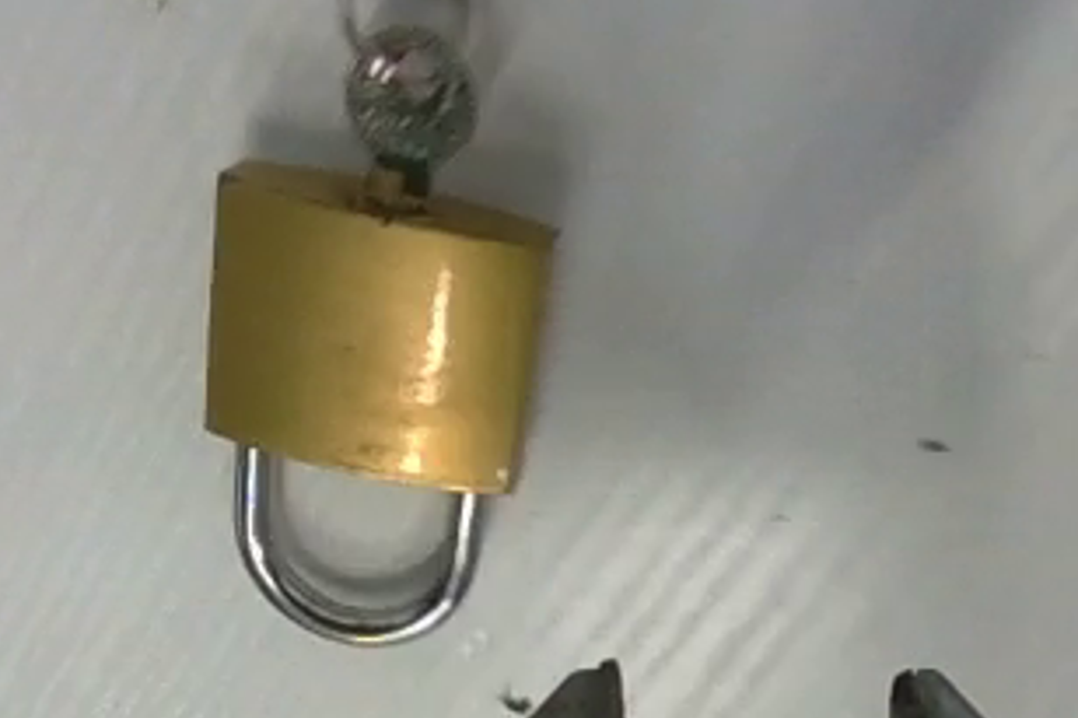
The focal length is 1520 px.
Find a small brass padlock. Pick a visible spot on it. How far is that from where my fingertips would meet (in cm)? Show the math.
Where the fingertips would meet: pixel (753, 698), depth ≈ 15.0 cm
Small brass padlock: pixel (379, 278), depth ≈ 16.2 cm
Forward = object depth − fingertip depth = 16.2 − 15.0 = 1.2 cm
Right of the fingertips ≈ -4.0 cm
Down from the fingertips ≈ -4.3 cm
Straight-line distance = √(forward² + right² + down²) = √(1.2² + (-4.0)² + (-4.3)²) = 6.0 cm
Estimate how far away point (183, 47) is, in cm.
16.6
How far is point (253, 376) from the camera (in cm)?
16.8
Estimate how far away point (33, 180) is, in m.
0.173
